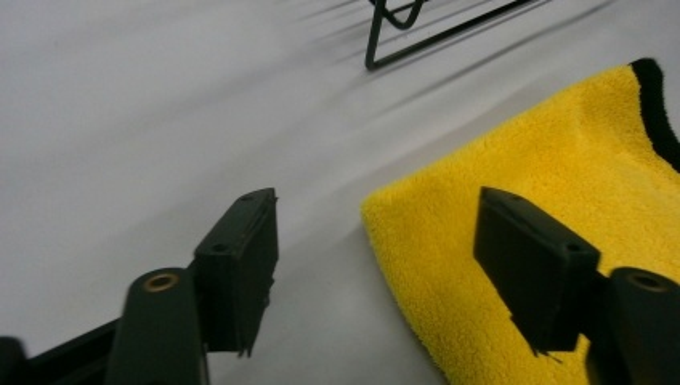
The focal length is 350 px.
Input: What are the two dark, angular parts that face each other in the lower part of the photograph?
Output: The jaws of a gripper
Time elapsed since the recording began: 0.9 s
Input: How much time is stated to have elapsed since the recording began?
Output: The stated elapsed time is 0.9 seconds.
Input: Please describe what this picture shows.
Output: The picture shows a dark gripper above a pale surface, with a black-edged yellow cloth on the right and part of a dark wire object at the top.
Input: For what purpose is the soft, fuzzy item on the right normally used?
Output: Wiping, cleaning or drying surfaces
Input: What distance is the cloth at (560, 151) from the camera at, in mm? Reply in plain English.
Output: That's 151 millimetres.
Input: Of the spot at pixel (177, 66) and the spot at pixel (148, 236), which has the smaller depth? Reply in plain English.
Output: The spot at pixel (148, 236), I think.
